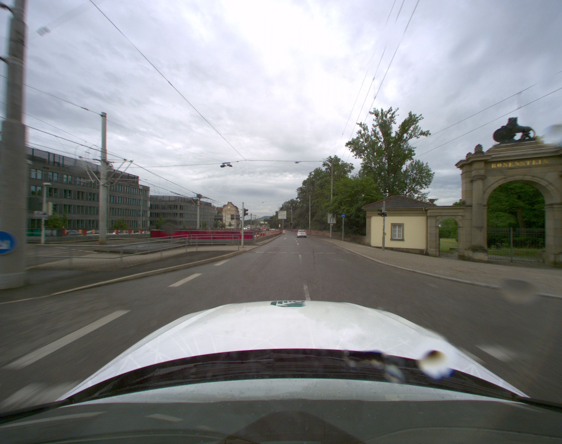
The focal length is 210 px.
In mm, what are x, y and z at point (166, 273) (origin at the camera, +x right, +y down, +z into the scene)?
(-3627, 1585, 6420)

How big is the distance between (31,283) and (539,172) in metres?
28.2

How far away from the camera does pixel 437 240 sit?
18733 millimetres

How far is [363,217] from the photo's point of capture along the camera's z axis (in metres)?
26.8

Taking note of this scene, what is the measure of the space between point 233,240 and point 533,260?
2719 centimetres

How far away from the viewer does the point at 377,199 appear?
2763 cm

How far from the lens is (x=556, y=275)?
20.2 ft

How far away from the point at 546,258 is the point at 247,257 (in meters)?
22.7

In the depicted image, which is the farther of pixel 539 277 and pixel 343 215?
pixel 343 215

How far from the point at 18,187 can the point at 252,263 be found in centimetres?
6566

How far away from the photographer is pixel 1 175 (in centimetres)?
4199

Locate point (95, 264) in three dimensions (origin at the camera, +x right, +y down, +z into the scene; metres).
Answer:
(-7.86, 1.78, 8.72)

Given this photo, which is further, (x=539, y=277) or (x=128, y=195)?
(x=128, y=195)

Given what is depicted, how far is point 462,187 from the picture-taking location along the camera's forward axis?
18471mm

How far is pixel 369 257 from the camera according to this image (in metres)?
10.1

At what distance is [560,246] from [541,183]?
187 inches

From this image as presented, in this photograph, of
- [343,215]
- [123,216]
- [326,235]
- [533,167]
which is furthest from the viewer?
[123,216]

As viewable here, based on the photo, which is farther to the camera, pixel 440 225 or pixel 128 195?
pixel 128 195

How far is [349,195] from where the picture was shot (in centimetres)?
2846

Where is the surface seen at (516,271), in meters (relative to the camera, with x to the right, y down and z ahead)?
(7.44, 1.60, 6.76)

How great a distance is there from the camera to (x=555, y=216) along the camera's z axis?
15.4 m

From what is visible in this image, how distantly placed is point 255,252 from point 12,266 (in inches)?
397

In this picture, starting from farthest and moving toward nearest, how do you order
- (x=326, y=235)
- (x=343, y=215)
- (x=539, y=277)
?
(x=326, y=235)
(x=343, y=215)
(x=539, y=277)
